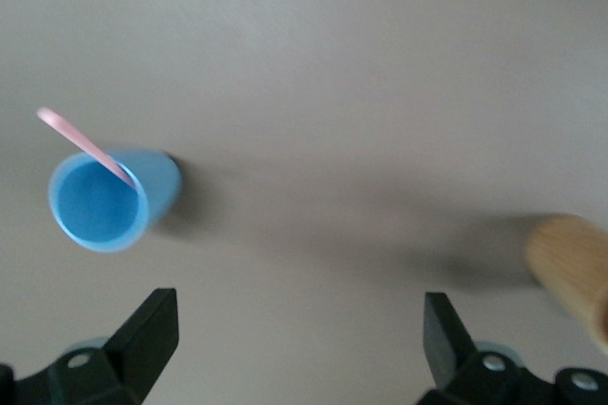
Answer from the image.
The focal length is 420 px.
Is the blue cup beyond where the jaws end up after a 10 cm advance along their pointing direction?
Options: No | Yes
Yes
Is the blue cup left or right of the robot hand?
Options: right | left
left
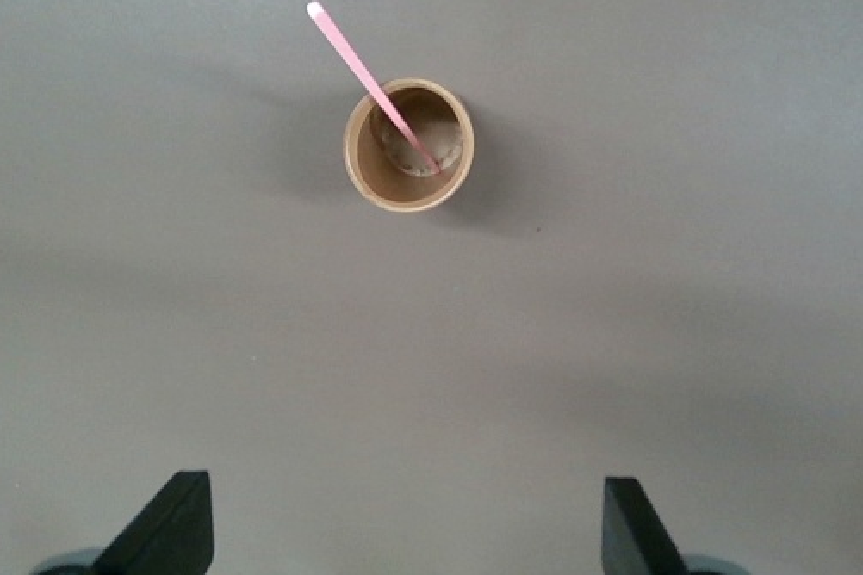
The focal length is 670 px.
Is the tan cup beyond where the jaws end up after a 54 cm advance along their pointing direction?
Options: Yes | No
No
Is the pink chopstick left or right of the robot hand?
Options: left | right
left
